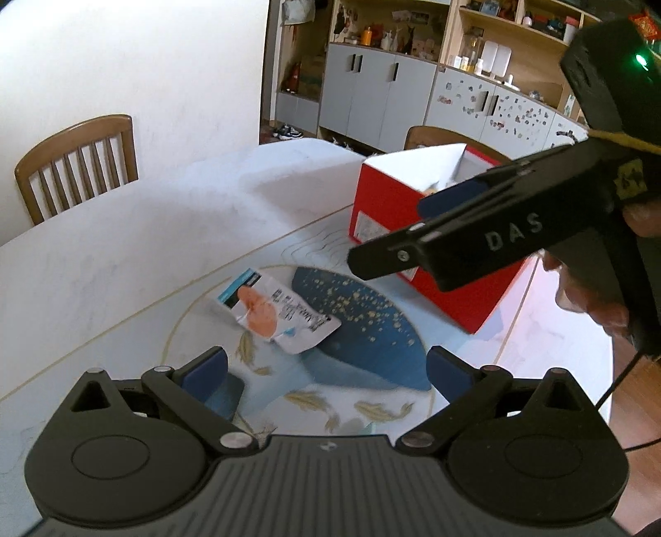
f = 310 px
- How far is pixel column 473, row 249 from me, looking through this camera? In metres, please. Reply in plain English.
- From the lens, pixel column 473, row 249 is about 0.10 metres away.
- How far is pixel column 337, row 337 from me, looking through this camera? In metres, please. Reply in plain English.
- From the lens, pixel column 337, row 337 is about 0.29 metres away.
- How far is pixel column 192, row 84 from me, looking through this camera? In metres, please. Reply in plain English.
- From the lens, pixel column 192, row 84 is about 0.89 metres away.
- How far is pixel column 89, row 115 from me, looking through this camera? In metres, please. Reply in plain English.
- From the lens, pixel column 89, row 115 is about 0.68 metres away.
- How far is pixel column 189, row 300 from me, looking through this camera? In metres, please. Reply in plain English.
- From the lens, pixel column 189, row 300 is about 0.29 metres away.
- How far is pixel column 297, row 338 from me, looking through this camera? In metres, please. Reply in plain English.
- From the lens, pixel column 297, row 338 is about 0.27 metres away.
